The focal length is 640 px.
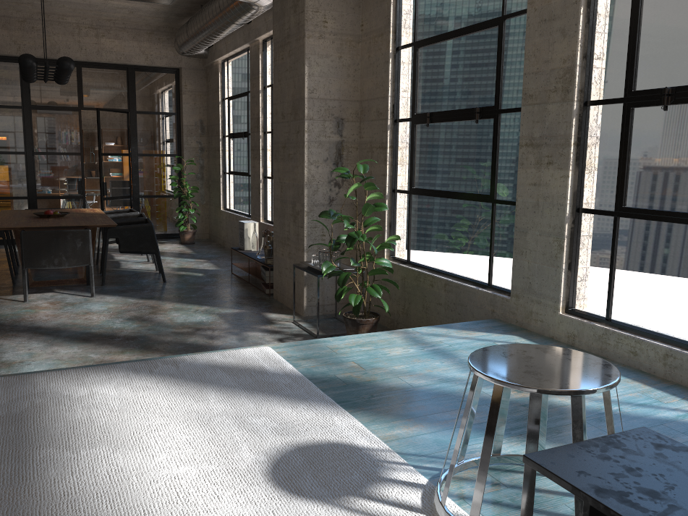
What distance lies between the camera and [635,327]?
3.53 meters

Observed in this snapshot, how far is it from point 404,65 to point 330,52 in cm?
83

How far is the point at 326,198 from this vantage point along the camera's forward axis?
6248 mm

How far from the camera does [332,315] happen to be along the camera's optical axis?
6.38 m

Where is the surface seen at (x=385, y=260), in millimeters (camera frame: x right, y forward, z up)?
(343, 5337, -18)

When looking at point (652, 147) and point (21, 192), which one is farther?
point (21, 192)

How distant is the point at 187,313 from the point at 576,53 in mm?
4326

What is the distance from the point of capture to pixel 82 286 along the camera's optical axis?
7.63 metres

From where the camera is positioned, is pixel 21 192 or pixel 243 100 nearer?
pixel 243 100

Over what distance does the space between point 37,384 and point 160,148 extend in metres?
9.35

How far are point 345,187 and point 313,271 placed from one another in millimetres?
1110

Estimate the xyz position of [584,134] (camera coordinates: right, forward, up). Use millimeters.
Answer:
(1423, 3789, 731)

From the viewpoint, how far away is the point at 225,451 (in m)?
2.39

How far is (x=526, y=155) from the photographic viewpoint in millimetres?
4152

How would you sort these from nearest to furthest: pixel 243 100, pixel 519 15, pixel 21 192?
1. pixel 519 15
2. pixel 243 100
3. pixel 21 192

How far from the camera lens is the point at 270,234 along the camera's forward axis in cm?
756

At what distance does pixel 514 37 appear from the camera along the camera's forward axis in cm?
431

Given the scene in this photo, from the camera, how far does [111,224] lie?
24.3ft

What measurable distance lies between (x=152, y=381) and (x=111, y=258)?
23.5ft

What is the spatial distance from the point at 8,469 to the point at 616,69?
348 centimetres

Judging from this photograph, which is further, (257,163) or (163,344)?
(257,163)

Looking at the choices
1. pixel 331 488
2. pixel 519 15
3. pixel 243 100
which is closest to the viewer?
pixel 331 488

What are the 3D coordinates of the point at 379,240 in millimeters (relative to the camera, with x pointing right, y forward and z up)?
(333, 6028, 163)
